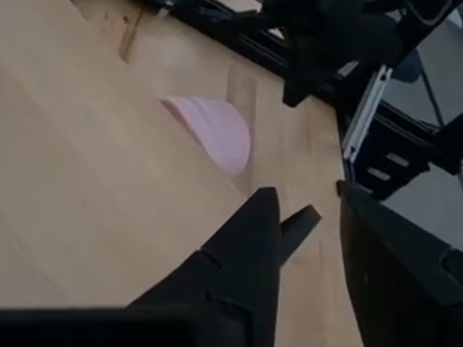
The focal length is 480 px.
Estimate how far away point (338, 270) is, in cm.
54.8
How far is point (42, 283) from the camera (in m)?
0.210
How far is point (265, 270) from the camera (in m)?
0.072
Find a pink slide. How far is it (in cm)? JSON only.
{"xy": [212, 119], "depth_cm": 56.2}
